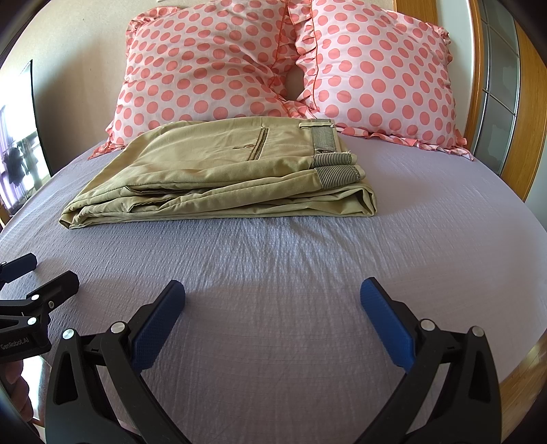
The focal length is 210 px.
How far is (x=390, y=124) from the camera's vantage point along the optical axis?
0.33 m

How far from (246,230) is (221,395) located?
112 millimetres

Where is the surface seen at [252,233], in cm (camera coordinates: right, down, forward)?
(-1.5, 0.9, 15.3)

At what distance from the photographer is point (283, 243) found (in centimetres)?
14.5

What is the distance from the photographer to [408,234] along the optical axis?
149mm

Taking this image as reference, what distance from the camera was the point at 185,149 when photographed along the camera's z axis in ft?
0.81

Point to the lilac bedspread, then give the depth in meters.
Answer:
[308,273], 0.125 meters

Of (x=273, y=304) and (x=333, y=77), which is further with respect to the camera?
(x=333, y=77)

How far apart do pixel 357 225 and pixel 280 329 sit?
10.1 cm

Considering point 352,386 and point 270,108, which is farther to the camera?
point 270,108

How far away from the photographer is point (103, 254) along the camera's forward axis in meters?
0.13

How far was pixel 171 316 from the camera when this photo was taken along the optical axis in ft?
0.29

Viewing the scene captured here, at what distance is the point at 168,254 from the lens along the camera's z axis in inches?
5.37

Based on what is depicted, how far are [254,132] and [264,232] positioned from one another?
0.18 meters

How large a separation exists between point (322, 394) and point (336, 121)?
1.327ft

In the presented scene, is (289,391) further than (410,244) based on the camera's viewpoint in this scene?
No

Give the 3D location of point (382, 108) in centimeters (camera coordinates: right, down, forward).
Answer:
(20.7, -21.3, 31.6)

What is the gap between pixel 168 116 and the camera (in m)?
0.35
